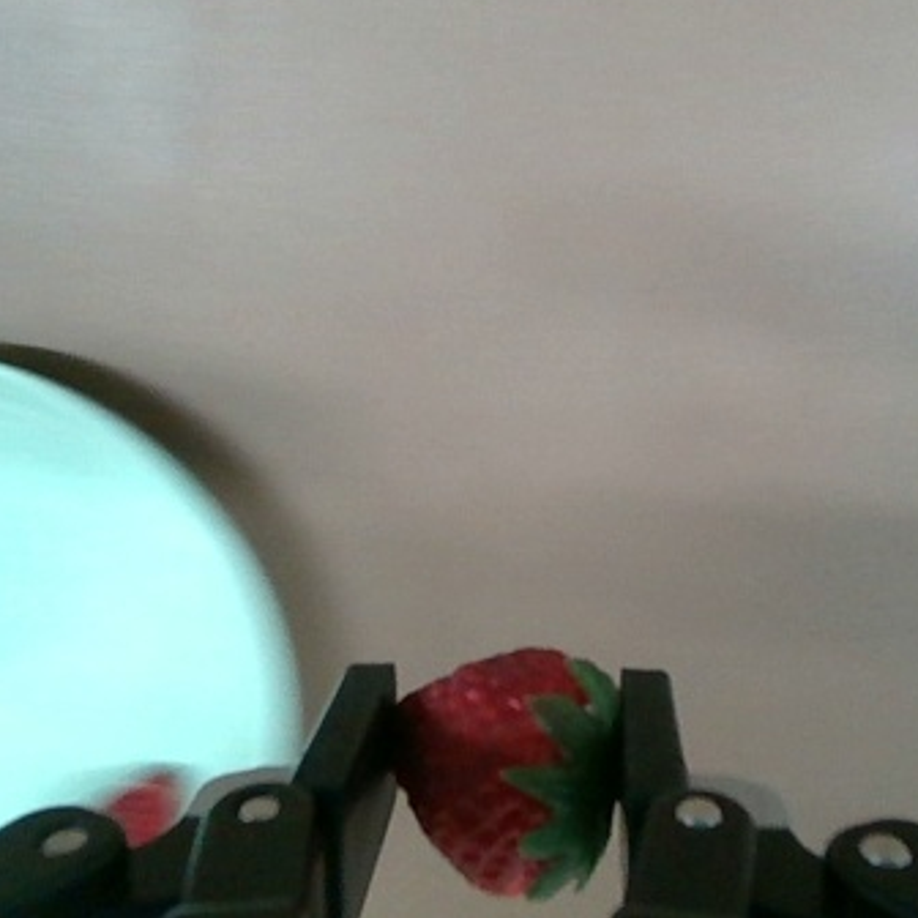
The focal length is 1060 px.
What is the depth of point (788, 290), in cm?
29.6
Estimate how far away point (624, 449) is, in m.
0.30
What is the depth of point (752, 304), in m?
0.30
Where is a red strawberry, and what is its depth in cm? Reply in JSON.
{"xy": [504, 771], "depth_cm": 13.4}
